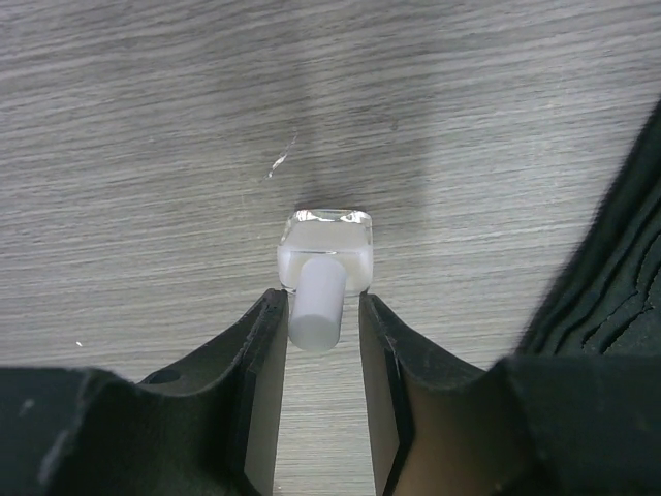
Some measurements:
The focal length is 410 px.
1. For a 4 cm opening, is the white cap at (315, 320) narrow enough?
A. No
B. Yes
B.
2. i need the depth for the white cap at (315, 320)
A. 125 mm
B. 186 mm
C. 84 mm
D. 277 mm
A.
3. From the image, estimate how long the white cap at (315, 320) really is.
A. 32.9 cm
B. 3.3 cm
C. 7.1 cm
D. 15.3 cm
B.
